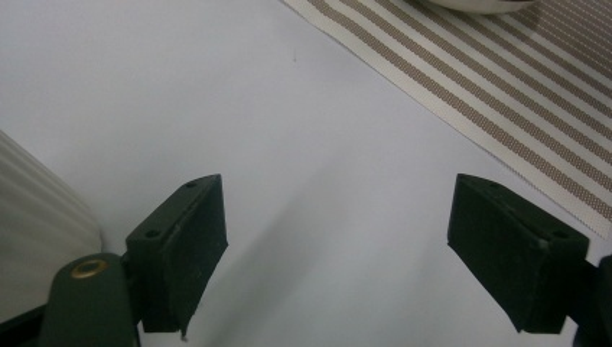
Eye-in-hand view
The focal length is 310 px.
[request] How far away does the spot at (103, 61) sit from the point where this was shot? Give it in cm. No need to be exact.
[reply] Maybe 17 centimetres.
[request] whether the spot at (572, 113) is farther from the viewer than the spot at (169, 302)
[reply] Yes
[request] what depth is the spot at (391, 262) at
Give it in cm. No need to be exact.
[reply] Looks like 15 centimetres.
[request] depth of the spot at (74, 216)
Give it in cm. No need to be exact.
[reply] Its depth is about 11 centimetres.
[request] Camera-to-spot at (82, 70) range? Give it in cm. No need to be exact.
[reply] That's 17 centimetres.
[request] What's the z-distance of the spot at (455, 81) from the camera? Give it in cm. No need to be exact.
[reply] About 22 centimetres.
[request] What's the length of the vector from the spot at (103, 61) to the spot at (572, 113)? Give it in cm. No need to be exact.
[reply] About 31 centimetres, straight-line.
